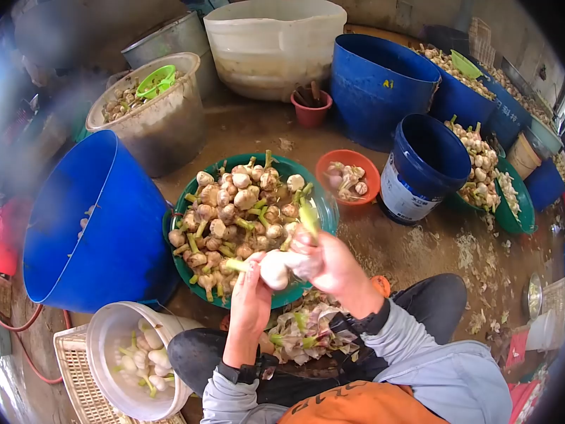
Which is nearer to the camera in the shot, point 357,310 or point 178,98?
point 357,310

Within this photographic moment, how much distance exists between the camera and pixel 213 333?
0.364 m

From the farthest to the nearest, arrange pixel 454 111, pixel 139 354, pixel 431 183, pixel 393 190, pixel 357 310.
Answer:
pixel 454 111
pixel 393 190
pixel 431 183
pixel 139 354
pixel 357 310

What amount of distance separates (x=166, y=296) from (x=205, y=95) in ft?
4.830

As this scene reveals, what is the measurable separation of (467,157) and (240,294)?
84.7cm

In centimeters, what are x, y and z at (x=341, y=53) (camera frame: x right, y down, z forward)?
(27.3, -69.3, 74.2)

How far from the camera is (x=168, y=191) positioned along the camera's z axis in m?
0.948

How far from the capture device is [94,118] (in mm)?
686

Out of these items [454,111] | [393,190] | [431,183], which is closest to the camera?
[431,183]

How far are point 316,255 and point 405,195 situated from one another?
22.95 inches

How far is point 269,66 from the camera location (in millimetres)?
911

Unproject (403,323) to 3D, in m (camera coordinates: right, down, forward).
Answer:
(0.183, 0.164, 0.256)

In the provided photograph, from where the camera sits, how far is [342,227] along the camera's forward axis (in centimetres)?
84.6

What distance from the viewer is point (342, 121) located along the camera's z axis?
105.3 cm

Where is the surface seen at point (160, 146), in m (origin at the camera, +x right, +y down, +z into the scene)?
(-0.548, -0.302, 0.844)

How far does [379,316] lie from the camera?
26.4 cm

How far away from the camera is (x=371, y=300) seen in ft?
0.899

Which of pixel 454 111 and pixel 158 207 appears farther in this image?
pixel 454 111

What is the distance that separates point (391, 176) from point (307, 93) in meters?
0.629

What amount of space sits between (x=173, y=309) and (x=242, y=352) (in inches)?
22.35

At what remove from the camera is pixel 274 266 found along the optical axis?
301 mm

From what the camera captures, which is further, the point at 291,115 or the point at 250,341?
the point at 291,115

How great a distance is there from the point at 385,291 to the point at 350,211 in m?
0.369
